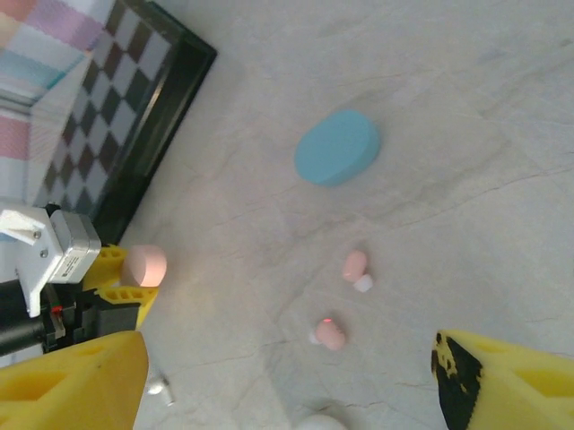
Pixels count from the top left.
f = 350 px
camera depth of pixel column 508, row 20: 20.0 centimetres.
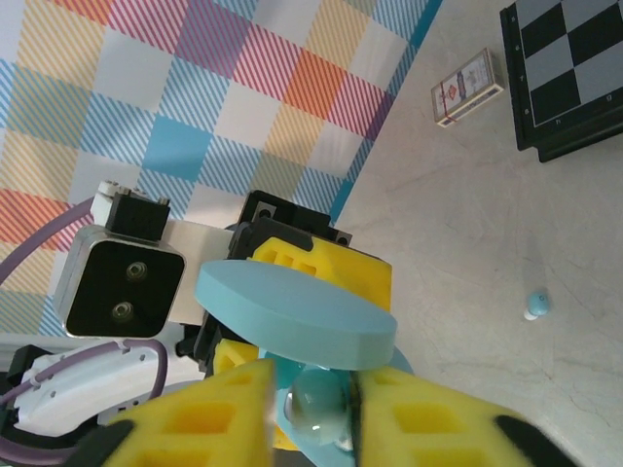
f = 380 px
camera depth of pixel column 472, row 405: 6.7 centimetres.
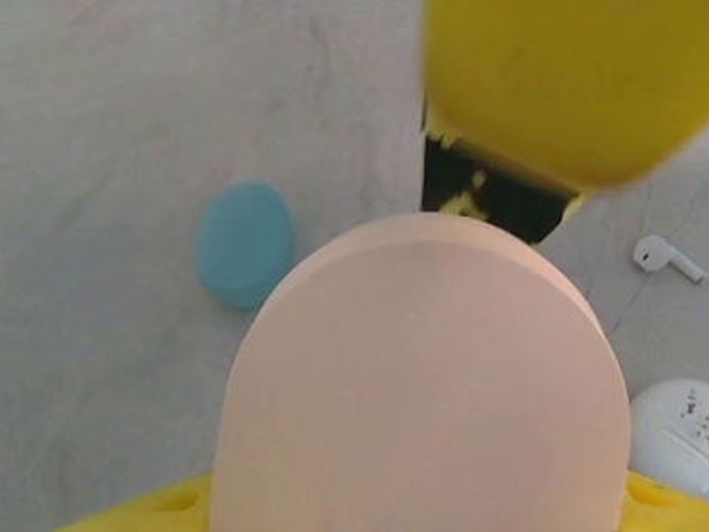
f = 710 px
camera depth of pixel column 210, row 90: 41.1 centimetres.
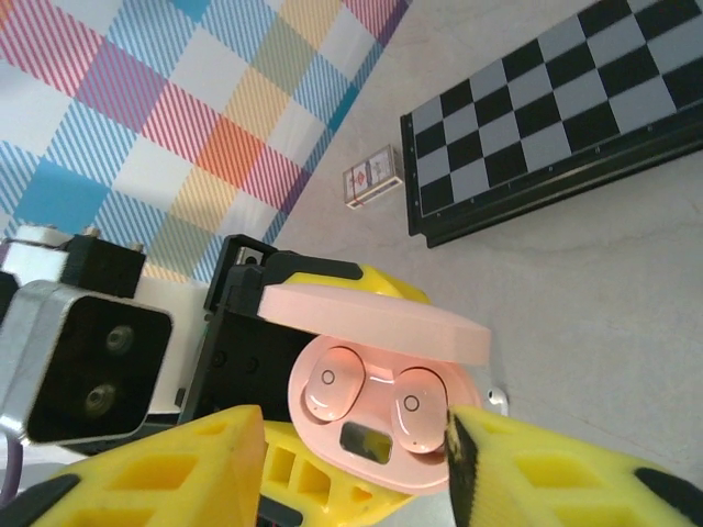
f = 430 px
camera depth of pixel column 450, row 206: 46.0 centimetres.
